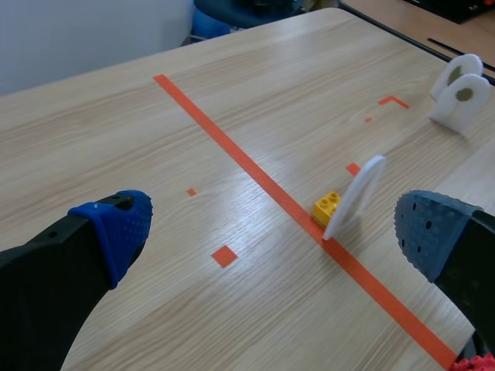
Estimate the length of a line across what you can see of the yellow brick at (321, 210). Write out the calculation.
Physical span ~ 3.9 cm
Opposite edges: (316, 222), (332, 192)
Span in pixels = sqrt((332 - 316)**2 + (222 - 192)**2) = 34 px
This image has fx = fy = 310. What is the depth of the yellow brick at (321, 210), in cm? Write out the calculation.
Depth = focal length * physical span / span in pixels = 310 * 3.9 / 34 = 35.6 cm
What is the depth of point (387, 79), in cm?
56.1
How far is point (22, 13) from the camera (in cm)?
89.4
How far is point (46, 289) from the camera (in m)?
0.069
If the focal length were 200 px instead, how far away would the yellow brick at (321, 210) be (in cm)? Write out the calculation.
Depth = focal length * physical span / span in pixels = 200 * 3.9 / 34 = 22.9 cm
